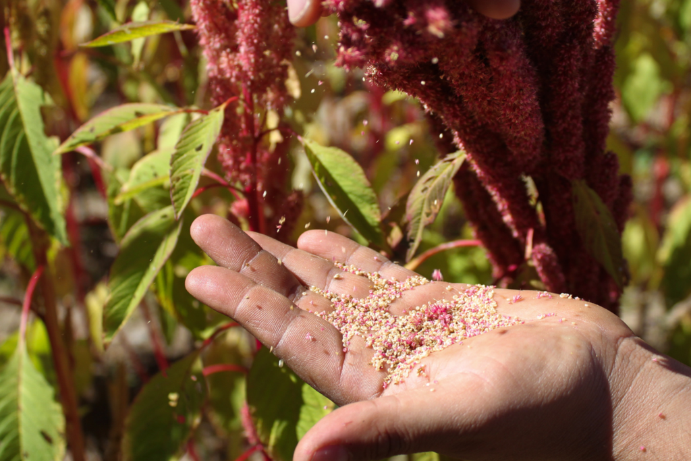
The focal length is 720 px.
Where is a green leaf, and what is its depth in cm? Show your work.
Pixel: (138, 266)
Edges: (105, 339), (169, 206)
Span in pixels = √((169 - 105)² + (339 - 206)²) = 148 px
Physical span ≈ 6.9 cm
Depth = focal length × physical span / span in pixels = 720 × 6.9 / 148 = 33.6 cm
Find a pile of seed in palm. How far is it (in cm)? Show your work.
Pixel: (413, 322)
Edges: (316, 314), (521, 322)
Span in pixels = √((521 - 316)² + (322 - 314)²) = 205 px
Physical span ≈ 9.3 cm
Depth = focal length × physical span / span in pixels = 720 × 9.3 / 205 = 32.7 cm
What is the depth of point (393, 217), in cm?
36.3
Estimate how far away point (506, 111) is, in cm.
29.1
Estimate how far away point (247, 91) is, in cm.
32.7
